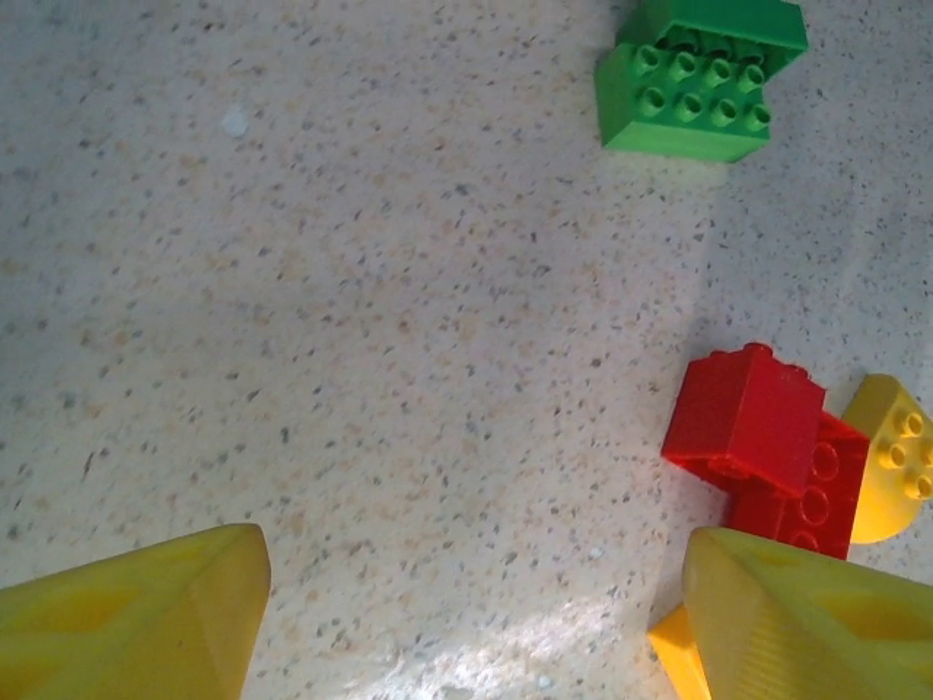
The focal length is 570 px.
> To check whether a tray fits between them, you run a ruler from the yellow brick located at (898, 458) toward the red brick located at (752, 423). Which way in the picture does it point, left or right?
left
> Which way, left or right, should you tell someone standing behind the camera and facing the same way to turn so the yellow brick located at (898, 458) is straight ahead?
right
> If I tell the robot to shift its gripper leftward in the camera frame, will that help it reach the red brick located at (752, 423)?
no
